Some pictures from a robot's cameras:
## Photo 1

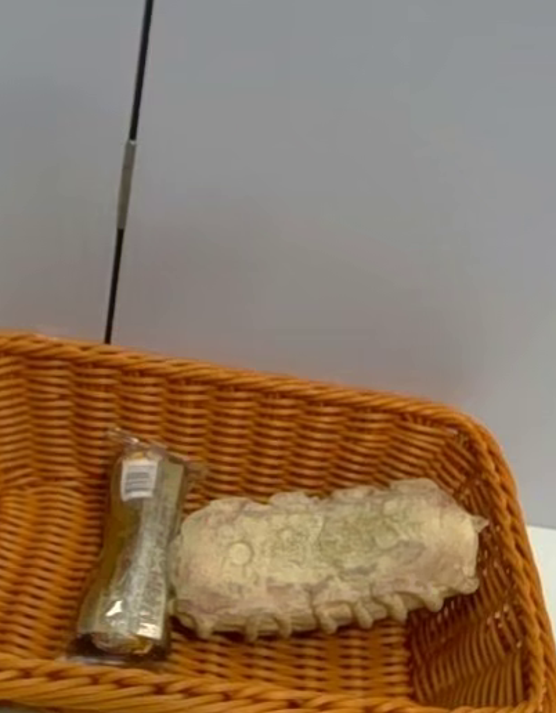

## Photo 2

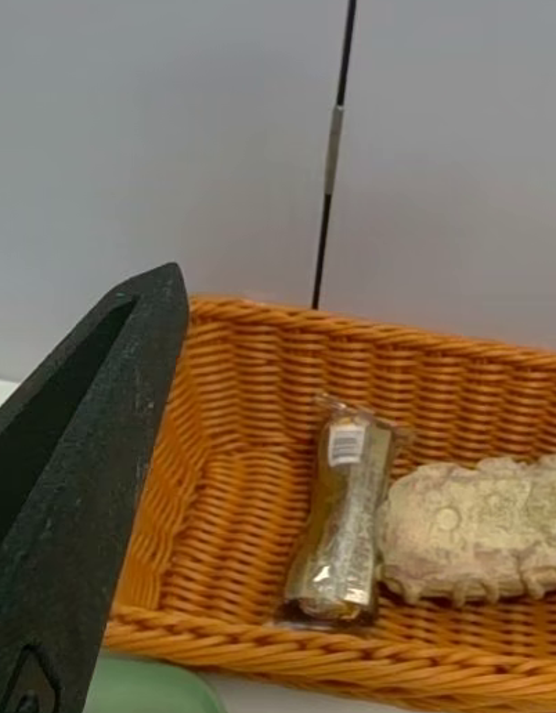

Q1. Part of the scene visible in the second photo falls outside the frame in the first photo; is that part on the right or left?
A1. left

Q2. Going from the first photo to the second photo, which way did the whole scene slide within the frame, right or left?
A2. right

